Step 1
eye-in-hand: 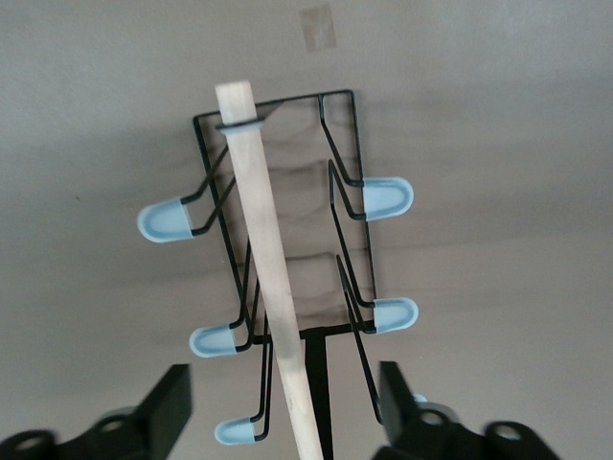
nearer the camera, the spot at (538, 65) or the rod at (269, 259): The rod at (269, 259).
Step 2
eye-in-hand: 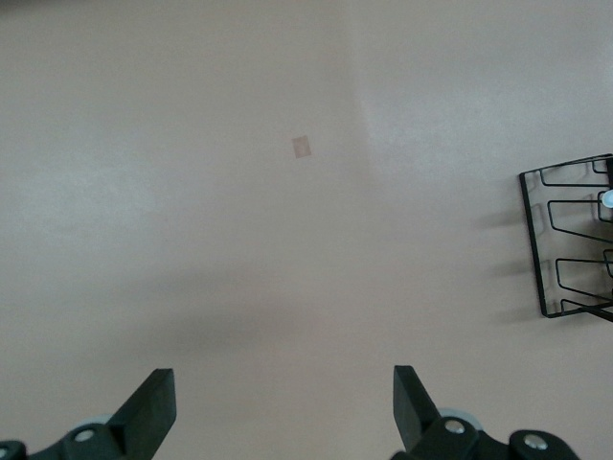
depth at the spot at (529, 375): 22.7 inches.
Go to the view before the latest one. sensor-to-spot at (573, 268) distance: 14.2 inches.
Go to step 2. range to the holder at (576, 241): 21.9 inches.
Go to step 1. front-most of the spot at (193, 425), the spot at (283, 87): The spot at (283, 87).
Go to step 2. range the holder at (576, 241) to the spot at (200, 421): 25.6 inches.
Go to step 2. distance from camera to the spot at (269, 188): 22.1 inches.
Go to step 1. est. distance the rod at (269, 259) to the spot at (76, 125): 9.8 inches.
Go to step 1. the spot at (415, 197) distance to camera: 13.1 inches.
